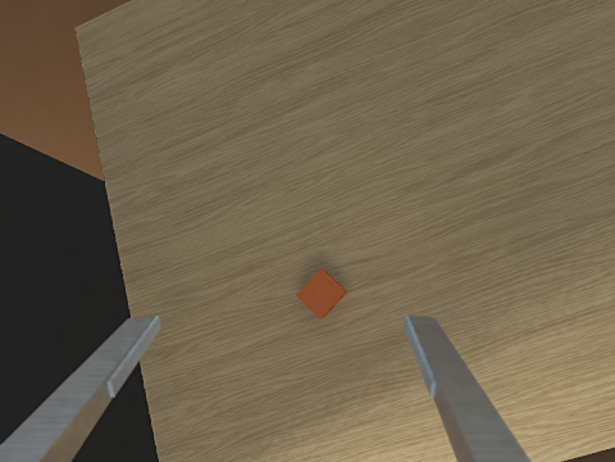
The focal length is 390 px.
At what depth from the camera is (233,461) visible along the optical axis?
1.307 feet

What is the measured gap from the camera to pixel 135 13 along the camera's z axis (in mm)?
557

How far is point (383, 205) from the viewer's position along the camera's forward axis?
420mm

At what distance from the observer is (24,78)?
179.2cm

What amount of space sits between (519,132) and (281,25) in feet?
1.040

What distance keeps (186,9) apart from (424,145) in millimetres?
380

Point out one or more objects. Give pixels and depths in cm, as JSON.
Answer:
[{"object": "block", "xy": [322, 294], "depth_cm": 39.3}]

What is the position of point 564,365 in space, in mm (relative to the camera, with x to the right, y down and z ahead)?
(238, 124, 352)

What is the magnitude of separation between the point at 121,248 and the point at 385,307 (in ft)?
1.072

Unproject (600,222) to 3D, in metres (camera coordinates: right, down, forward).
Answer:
(0.285, -0.008, 0.370)

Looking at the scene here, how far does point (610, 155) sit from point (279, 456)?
44.8cm

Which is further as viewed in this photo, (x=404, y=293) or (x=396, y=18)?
(x=396, y=18)

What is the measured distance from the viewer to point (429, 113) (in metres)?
0.431

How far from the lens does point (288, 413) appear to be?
15.60 inches

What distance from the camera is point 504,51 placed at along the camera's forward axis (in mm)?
427

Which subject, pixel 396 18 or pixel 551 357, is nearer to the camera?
pixel 551 357

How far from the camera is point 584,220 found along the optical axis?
37.4 centimetres
